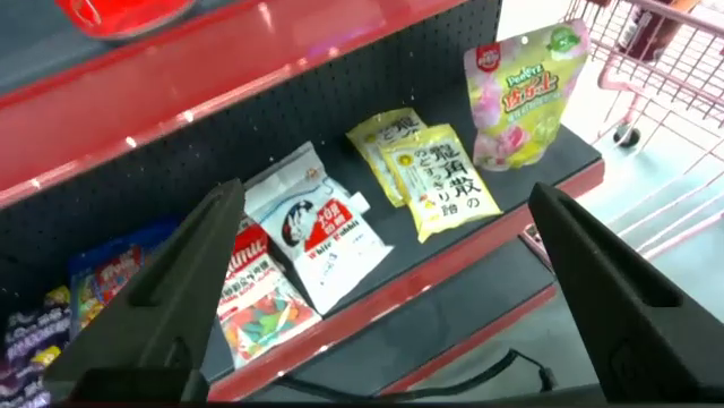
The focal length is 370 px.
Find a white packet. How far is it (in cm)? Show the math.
Location: (300, 207)
Opposite edges: (282, 251), (348, 199)
Size in the image = √((348 - 282)² + (251 - 199)²) = 84 px
Real size ≈ 12.0 cm
Distance from the camera = focal length · real size / size in the image = 370 · 12.0 / 84 = 52.9 cm
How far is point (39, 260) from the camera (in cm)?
54.9
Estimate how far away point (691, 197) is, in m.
1.04
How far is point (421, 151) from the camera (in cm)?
60.5
